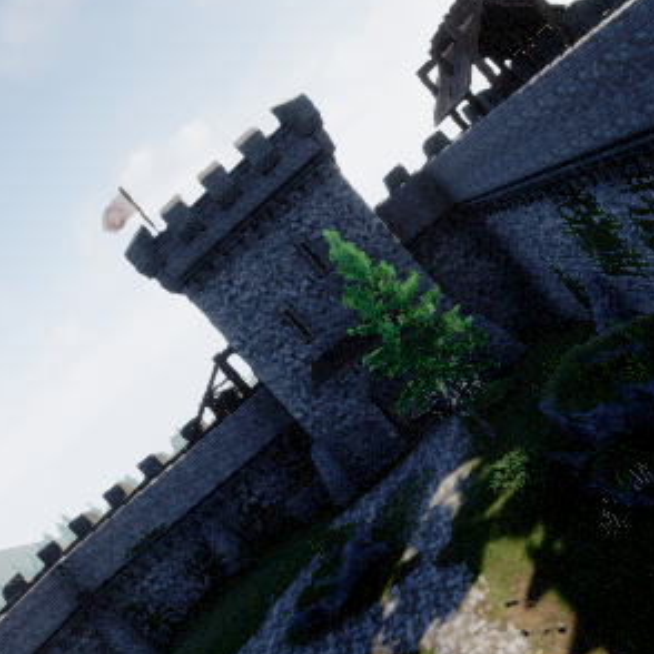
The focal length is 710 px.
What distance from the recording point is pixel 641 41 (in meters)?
15.4

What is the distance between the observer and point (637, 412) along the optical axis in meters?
19.6

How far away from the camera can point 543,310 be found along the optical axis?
39.7m

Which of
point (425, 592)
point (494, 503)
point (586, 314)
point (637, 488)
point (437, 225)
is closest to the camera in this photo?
point (637, 488)

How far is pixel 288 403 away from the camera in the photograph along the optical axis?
1447 inches

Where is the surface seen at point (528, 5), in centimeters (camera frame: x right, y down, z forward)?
(682, -1101, 2533)

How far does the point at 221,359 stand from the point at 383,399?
11.2 meters

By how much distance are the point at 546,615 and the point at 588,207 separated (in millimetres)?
13888

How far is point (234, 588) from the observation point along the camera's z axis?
3726cm

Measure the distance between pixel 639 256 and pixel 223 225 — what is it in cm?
1905

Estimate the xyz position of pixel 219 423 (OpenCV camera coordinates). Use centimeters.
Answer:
(-681, 606, 4378)

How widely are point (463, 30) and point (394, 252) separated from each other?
473 inches

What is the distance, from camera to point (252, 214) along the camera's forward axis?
35440mm

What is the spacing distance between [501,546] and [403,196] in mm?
21345

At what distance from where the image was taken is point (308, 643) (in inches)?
973

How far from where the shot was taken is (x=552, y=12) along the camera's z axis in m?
25.2

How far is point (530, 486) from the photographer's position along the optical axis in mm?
23852

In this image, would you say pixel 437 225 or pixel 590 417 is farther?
pixel 437 225

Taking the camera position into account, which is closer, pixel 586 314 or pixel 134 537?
pixel 586 314

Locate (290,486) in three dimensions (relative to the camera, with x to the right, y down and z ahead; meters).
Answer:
(-2.20, 9.16, 40.57)

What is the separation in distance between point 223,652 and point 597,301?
21522 millimetres

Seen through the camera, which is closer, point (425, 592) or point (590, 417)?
point (590, 417)

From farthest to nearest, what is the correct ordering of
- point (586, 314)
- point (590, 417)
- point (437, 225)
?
1. point (437, 225)
2. point (586, 314)
3. point (590, 417)
